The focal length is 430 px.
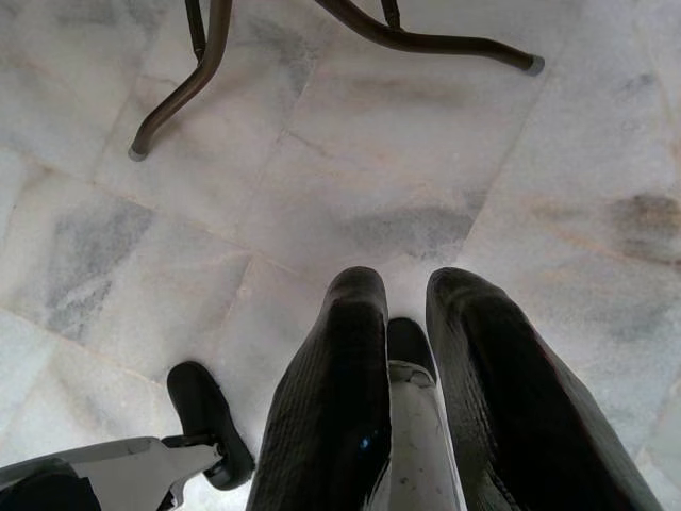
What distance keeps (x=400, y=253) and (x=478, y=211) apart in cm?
13.1

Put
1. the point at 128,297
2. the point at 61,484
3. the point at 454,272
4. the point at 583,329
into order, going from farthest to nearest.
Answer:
1. the point at 128,297
2. the point at 583,329
3. the point at 61,484
4. the point at 454,272

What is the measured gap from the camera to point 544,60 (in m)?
0.647

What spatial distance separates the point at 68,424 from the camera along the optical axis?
69.3 cm

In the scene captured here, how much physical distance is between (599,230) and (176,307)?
0.650 m

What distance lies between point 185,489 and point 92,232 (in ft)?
1.452

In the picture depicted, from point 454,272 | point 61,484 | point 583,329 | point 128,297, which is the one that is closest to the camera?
point 454,272

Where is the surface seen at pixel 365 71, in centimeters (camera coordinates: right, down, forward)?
(3.9, -28.3, 68.3)

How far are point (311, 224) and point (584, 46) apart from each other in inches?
19.34

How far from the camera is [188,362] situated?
0.669m

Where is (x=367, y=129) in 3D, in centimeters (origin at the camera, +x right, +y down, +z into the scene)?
(4.2, -18.8, 67.3)

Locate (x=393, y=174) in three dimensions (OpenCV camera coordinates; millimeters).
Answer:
(80, -116, 660)

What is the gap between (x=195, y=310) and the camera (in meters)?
0.679

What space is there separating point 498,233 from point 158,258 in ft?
1.759

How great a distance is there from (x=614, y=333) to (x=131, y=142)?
32.09 inches

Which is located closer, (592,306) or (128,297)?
(592,306)

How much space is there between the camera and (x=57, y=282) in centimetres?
72.4

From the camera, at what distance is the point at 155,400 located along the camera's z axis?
2.211 ft

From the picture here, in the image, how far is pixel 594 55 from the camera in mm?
639

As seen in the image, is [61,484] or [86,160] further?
[86,160]

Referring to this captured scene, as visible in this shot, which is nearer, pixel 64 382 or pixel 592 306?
pixel 592 306

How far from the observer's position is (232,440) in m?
0.631

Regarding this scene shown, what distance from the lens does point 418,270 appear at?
639 millimetres
